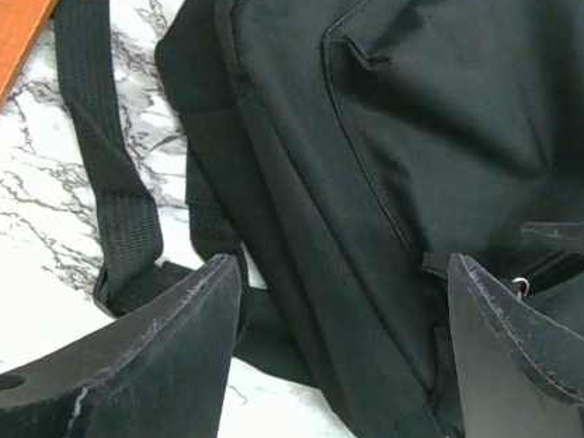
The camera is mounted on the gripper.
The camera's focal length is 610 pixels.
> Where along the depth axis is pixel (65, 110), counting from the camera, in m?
0.30 m.
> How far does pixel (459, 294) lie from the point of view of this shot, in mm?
124 mm.
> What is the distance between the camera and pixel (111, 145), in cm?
28 cm.
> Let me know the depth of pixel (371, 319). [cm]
27 cm.
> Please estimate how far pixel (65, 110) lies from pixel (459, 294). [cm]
23 cm.
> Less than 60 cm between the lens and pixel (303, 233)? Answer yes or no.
Yes.
